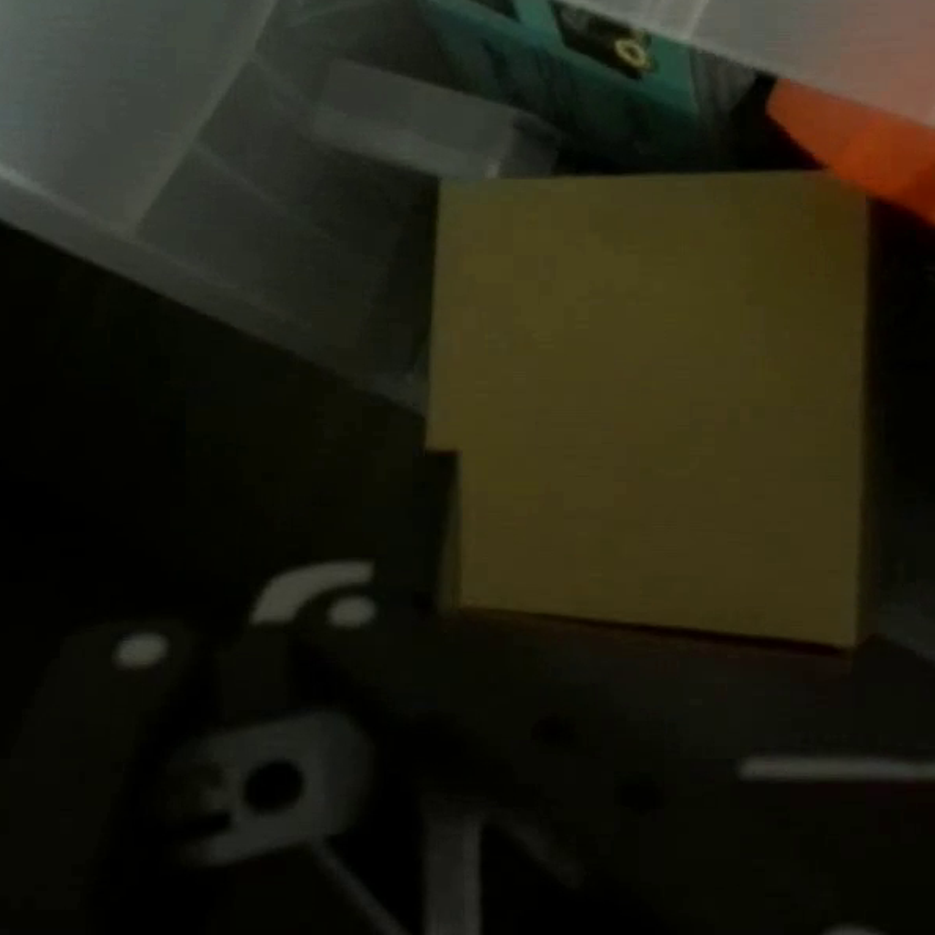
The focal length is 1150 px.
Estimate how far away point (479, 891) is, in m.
0.099
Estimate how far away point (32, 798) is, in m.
0.087
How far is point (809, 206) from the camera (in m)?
0.241
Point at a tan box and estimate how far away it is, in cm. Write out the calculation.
Location: (658, 416)
Endpoints: (639, 624), (656, 177)
Span in the image = √((656 - 639)² + (624 - 177)²) = 447 px
True span ≈ 9.6 cm
Depth = focal length × true span / span in the image = 1150 × 9.6 / 447 = 24.7 cm
